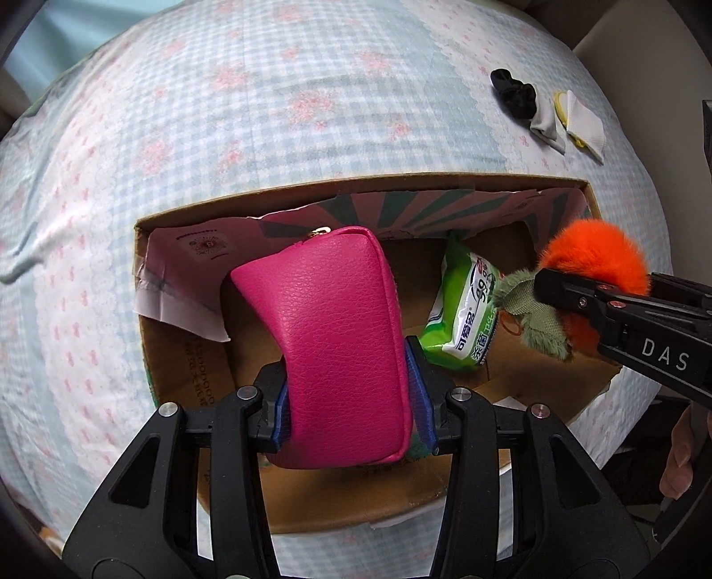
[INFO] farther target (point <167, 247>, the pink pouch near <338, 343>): point <167, 247>
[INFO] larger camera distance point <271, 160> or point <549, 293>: point <271, 160>
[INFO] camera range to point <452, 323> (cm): 17.9
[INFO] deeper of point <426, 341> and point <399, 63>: point <399, 63>
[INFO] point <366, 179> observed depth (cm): 12.6
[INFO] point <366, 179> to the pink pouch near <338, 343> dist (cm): 7.8
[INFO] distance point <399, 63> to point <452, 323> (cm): 30.3
